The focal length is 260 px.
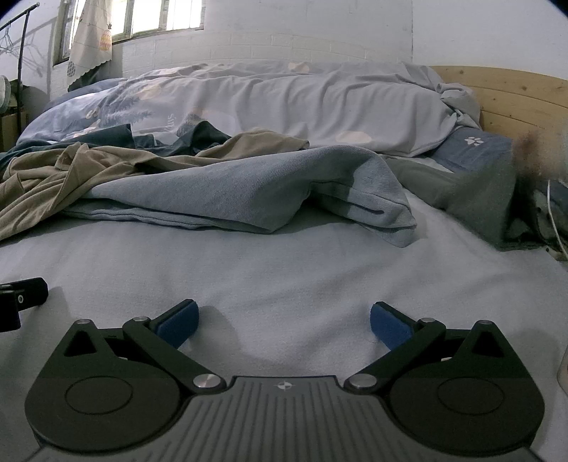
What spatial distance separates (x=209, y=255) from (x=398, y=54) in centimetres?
156.2

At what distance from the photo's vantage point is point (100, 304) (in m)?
0.140

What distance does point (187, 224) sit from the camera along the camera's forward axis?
223mm

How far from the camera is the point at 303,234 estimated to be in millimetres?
232

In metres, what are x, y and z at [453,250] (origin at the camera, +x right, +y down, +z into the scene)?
(0.166, 0.009, 0.221)

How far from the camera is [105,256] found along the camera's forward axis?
0.181m

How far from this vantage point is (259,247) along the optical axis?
0.211m

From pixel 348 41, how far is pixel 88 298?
4.901 ft

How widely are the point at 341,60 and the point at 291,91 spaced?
646 millimetres

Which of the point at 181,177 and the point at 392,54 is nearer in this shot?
the point at 181,177

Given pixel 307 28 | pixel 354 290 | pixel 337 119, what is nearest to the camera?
pixel 354 290

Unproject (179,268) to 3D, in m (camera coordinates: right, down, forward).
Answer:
(-0.075, 0.020, 0.181)

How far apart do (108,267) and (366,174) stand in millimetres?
226

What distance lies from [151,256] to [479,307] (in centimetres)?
25.2

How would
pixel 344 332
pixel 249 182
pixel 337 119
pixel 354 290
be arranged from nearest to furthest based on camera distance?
pixel 344 332 → pixel 354 290 → pixel 249 182 → pixel 337 119

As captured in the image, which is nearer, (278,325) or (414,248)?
(278,325)

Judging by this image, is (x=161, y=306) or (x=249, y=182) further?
(x=249, y=182)

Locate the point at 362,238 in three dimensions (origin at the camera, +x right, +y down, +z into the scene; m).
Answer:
(0.070, -0.002, 0.230)

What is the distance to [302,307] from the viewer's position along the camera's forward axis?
157 mm

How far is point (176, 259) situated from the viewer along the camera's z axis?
18.9cm

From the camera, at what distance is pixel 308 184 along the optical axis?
226 mm

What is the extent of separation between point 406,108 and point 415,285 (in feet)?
2.409

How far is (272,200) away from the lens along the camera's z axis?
0.703 ft
